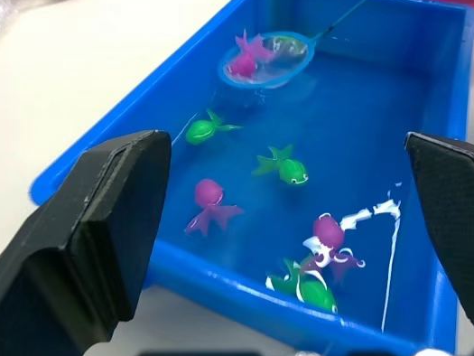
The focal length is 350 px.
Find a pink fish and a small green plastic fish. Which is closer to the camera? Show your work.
Pink fish: pixel (208, 190), depth ≈ 22.1 cm
Small green plastic fish: pixel (312, 291), depth ≈ 18.5 cm
Depths: 18.5 < 22.1
Answer: small green plastic fish
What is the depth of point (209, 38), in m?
0.257
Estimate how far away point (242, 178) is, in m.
0.243
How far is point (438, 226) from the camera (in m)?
0.082
